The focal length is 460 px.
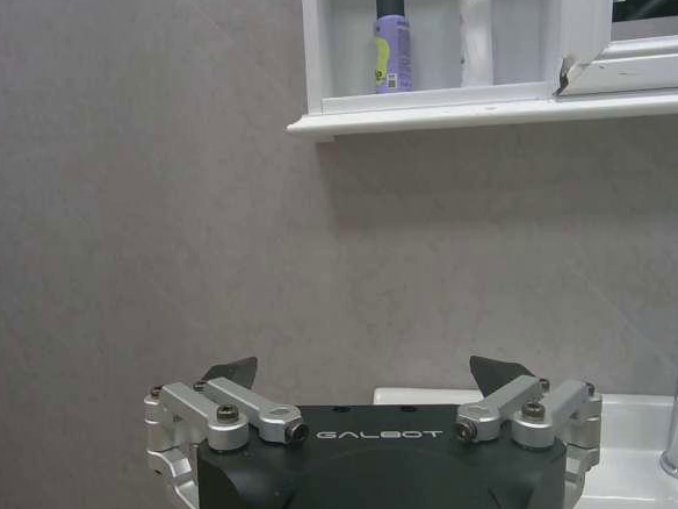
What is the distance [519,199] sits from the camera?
0.614m

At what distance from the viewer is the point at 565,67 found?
18.72 inches

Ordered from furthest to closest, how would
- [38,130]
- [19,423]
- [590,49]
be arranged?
[19,423]
[38,130]
[590,49]

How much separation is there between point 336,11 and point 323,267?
0.352 meters

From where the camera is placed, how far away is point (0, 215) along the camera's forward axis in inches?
30.59

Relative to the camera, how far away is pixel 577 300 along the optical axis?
2.042ft

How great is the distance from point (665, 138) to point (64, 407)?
1.035 m

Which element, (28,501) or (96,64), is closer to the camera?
(96,64)

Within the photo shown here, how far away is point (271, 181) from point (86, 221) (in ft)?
1.068

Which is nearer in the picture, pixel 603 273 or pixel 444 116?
pixel 444 116

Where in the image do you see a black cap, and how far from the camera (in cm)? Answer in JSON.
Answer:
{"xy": [390, 5], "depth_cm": 54.5}

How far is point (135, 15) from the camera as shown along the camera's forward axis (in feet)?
2.215

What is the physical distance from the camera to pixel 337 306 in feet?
2.260

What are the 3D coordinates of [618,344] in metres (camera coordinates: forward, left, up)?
(0.623, -0.384, -0.124)

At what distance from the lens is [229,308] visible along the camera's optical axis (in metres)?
0.725

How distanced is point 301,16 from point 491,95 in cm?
29.7

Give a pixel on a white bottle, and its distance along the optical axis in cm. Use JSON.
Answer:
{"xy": [474, 30], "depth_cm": 53.6}

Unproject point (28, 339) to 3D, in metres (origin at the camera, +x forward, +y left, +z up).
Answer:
(0.813, 0.555, -0.153)

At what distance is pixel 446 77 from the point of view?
0.603 meters
